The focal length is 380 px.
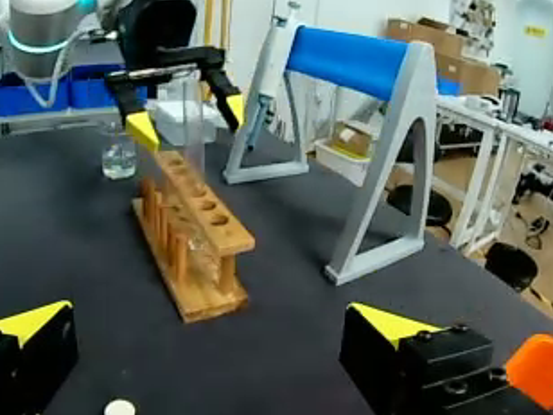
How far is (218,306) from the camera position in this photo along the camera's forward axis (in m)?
0.358

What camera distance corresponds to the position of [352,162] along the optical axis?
2392mm

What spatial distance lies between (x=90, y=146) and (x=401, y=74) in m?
0.632

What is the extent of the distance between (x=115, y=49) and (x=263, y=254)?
2.268 m

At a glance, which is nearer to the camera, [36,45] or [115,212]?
[36,45]

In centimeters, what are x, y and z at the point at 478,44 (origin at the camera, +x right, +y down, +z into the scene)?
(272.8, -200.9, 410.6)

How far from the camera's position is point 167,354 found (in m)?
0.309

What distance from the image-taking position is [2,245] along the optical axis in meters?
0.391

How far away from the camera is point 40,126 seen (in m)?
1.996

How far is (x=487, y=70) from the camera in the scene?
302.5 cm

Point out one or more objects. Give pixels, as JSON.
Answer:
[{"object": "glass beaker", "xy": [115, 157]}]

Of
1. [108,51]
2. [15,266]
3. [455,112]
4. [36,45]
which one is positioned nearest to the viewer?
[15,266]

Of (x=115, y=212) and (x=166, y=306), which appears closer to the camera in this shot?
(x=166, y=306)

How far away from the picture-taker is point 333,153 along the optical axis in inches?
97.52

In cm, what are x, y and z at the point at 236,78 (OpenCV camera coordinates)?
(-29.0, -97.4, 273.2)

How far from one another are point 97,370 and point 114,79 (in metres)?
0.279

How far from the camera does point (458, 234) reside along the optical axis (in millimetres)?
1939

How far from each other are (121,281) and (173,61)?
245 mm
